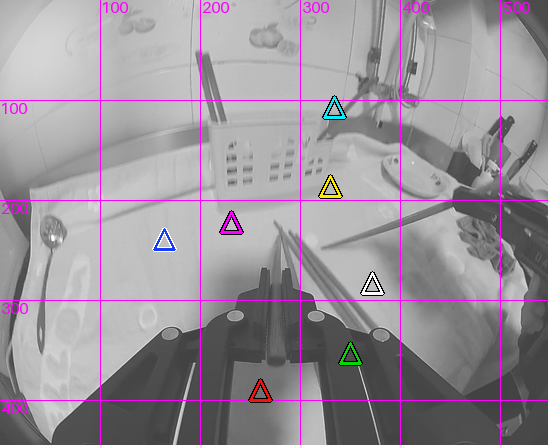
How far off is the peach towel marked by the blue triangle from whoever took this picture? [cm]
27.1 centimetres
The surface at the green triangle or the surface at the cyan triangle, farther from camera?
The surface at the cyan triangle
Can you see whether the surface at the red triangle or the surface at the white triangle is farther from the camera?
The surface at the white triangle
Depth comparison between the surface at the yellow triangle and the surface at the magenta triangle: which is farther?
The surface at the yellow triangle
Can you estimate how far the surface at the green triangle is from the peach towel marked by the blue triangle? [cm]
28.2 centimetres
